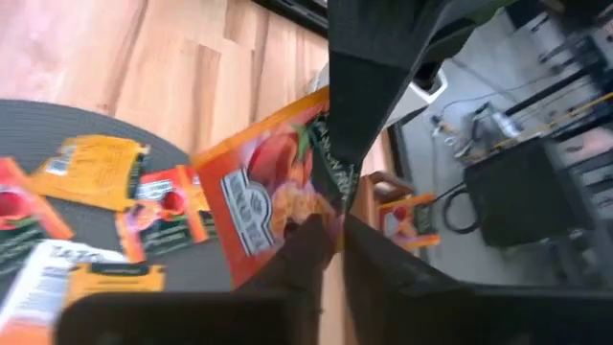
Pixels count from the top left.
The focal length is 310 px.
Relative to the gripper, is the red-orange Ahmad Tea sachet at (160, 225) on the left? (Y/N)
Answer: Y
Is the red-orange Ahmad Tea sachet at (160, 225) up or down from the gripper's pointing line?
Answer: Move down.
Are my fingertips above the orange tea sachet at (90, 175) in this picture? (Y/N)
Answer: N.
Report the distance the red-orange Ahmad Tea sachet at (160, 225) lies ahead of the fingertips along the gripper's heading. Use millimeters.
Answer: About 141mm.
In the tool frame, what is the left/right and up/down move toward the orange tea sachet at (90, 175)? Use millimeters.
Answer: The gripper should go 185mm to the left and 34mm down.
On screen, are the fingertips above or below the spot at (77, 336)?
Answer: In the photo, the fingertips are above the spot at (77, 336).
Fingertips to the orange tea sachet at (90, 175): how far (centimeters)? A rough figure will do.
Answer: I'd put it at 23cm.
